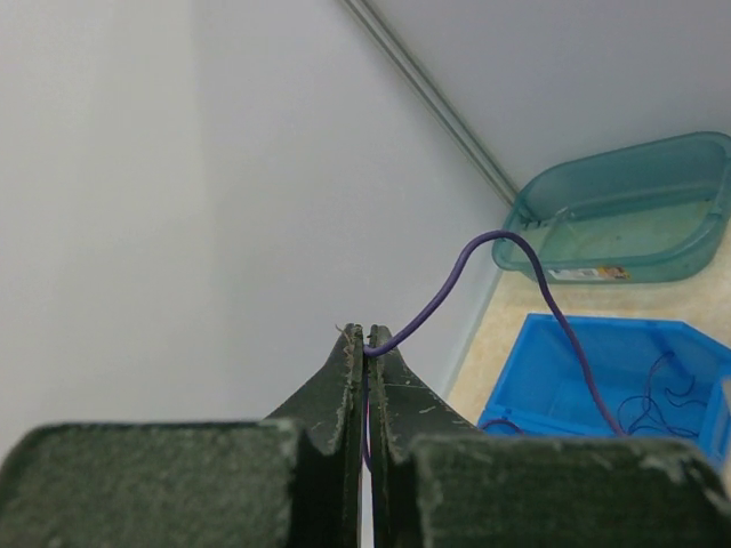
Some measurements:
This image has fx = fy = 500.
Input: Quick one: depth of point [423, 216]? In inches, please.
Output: Approx. 35.5 in.
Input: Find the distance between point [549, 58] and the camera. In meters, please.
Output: Approx. 0.758 m.
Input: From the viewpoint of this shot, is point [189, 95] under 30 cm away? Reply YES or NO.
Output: NO.
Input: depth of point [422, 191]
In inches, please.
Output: Approx. 35.5 in.
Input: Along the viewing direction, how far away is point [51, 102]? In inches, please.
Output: Approx. 22.1 in.
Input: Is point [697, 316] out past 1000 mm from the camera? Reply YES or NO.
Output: NO.
